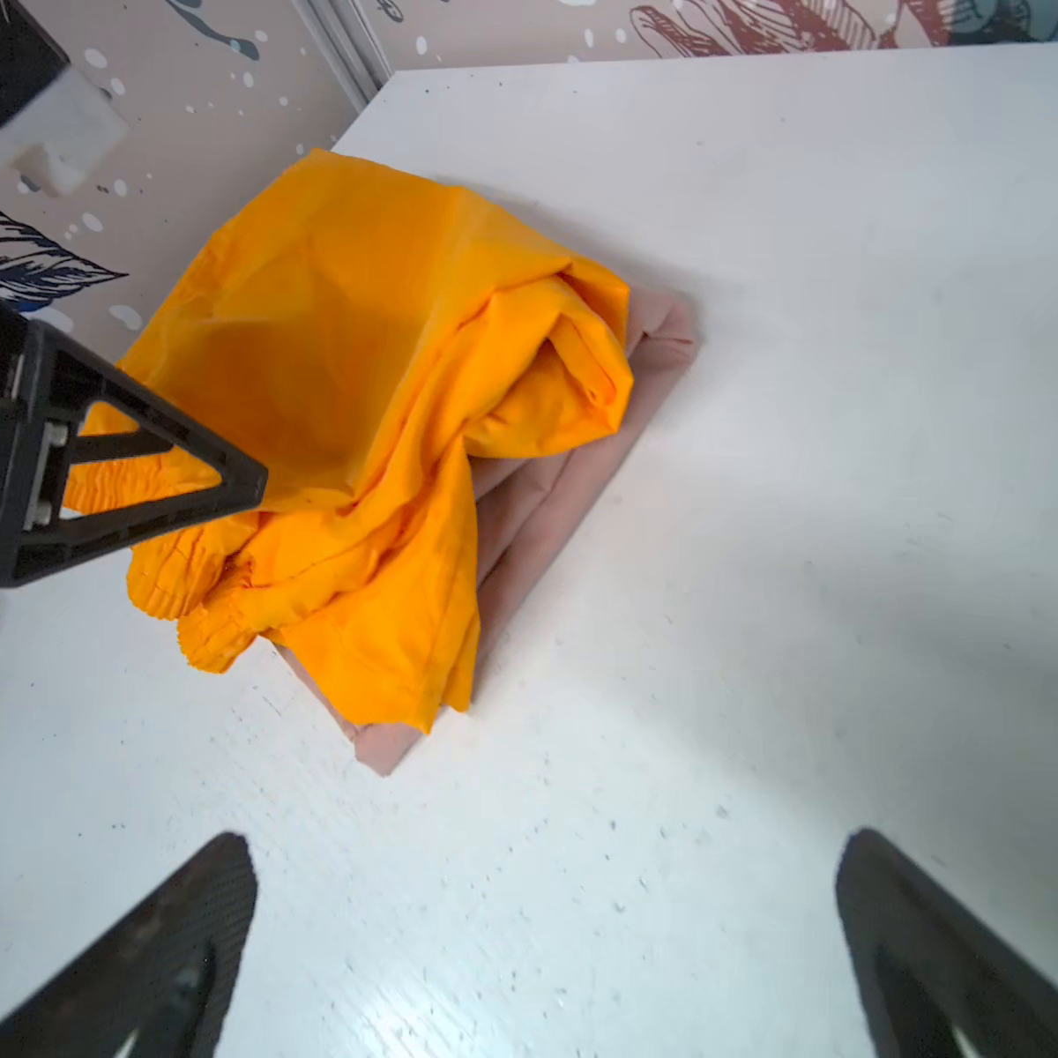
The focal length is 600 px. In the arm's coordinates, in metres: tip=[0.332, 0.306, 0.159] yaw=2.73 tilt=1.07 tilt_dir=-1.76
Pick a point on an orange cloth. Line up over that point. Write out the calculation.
Orange cloth: pixel (383, 336)
Spot straight below the gripper: (696, 887)
Offset right in the image ≈ -0.115 m
Offset up in the image ≈ 0.231 m
Image right, in the arm's axes = (cos(yaw), sin(yaw)) = (cos(2.73), sin(2.73)) = (-0.916, 0.400)
Image up, in the arm's axes = (-sin(yaw), cos(yaw)) = (-0.400, -0.916)
Move = offset right · image right + offset up · image up = -0.115 · (-0.916, 0.400) + 0.231 · (-0.400, -0.916) = (0.013, -0.258) m
Target = tip + move = (0.332, 0.306) + (0.013, -0.258) = (0.345, 0.048) m
Length of the move = √(0.013² + (-0.258)²) = 0.258 m
Lined up already (within 0.02 m)? 0.258 ≥ 0.02, so no
